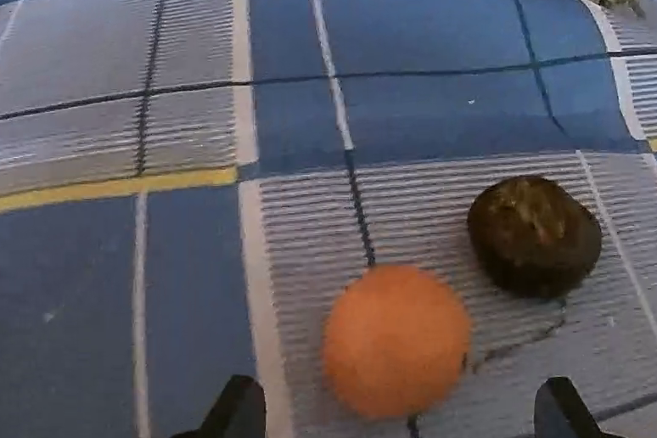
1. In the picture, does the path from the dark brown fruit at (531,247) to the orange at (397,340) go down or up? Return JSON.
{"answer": "down"}
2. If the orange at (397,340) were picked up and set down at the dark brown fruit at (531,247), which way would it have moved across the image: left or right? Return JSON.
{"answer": "right"}
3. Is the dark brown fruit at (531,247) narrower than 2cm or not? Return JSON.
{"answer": false}
